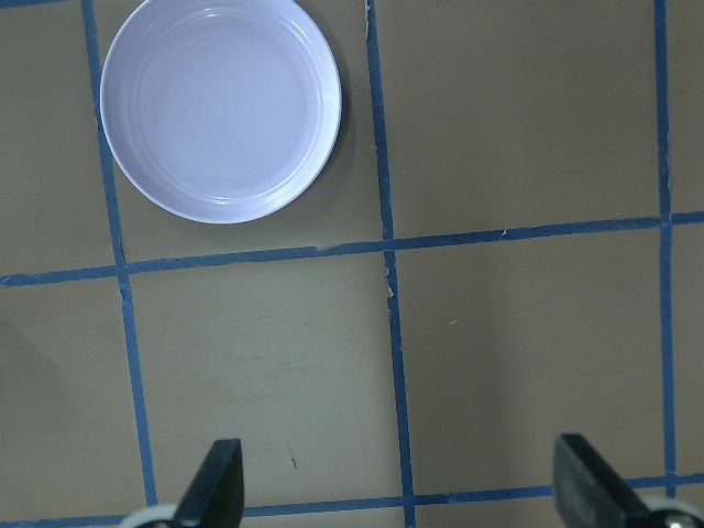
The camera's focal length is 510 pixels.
<question>The plate near (221, 98), left of the hand or right of it?</question>
<answer>left</answer>
<question>Please report the distance between the lens and the plate near (221, 98).</question>
<answer>roughly 44.2cm</answer>
<question>In the wrist-mounted camera's frame, is an up or a down shift needed to point at the plate near (221, 98)?</question>
<answer>up</answer>
